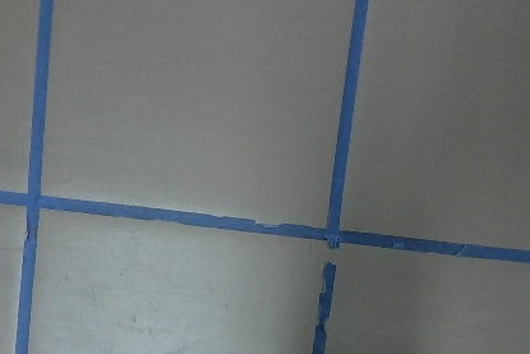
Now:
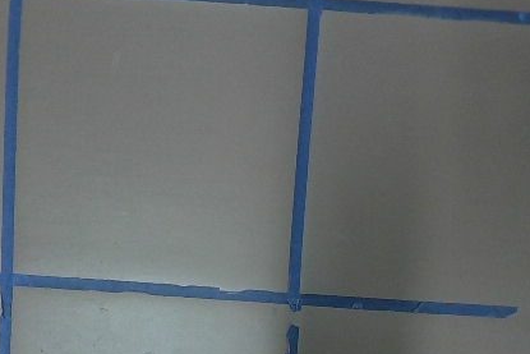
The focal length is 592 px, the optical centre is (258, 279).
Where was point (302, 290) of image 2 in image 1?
[341, 227]
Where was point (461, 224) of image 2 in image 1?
[511, 165]
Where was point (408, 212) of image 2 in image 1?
[456, 150]
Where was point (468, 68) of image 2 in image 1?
[527, 0]
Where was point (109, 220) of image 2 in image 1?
[143, 143]
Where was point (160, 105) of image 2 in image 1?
[202, 23]
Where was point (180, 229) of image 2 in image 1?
[217, 156]
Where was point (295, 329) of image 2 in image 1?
[332, 267]
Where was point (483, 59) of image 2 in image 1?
out of view
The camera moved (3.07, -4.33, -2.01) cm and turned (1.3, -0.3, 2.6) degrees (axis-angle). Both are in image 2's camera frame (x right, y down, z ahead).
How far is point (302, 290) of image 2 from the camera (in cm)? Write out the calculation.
Same point in image 1: (341, 227)
Lens distortion: small
With the camera's turn undone = (341, 227) rotated by (-1.3, 0.3, -2.6) degrees = (342, 237)
Disparity in y = 237 - 290 = -53 px
Pixels from centre = 237 - 279 = -42 px
Depth = (focal length · move down - pixels from centre · move ahead) / disparity = (592 · (-4.33) - (-42) · (-2.01)) / (-53) = (-2563.36 - 84.42) / (-53) = -2647.78 / (-53) = 50.0 cm
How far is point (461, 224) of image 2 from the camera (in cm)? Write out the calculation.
Same point in image 1: (511, 165)
Lens distortion: small
With the camera's turn undone = (511, 165) rotated by (-1.3, 0.3, -2.6) degrees = (508, 167)
Disparity in y = 167 - 224 = -57 px
Pixels from centre = 167 - 279 = -112 px
Depth = (focal length · move down - pixels from centre · move ahead) / disparity = (592 · (-4.33) - (-112) · (-2.01)) / (-57) = (-2563.36 - 225.12) / (-57) = -2788.48 / (-57) = 48.9 cm
